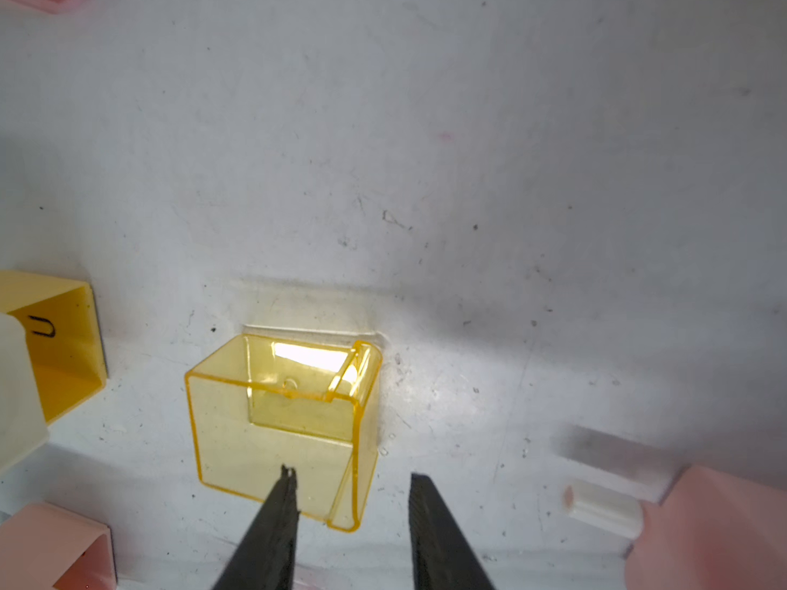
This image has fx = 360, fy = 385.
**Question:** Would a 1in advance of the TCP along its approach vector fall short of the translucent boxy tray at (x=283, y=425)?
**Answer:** Yep.

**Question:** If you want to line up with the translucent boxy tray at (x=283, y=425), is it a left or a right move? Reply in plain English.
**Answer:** For the translucent boxy tray at (x=283, y=425), it's left.

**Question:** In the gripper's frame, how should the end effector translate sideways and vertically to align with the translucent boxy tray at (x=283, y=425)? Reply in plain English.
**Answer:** It's 1.2in left and 0.9in down.

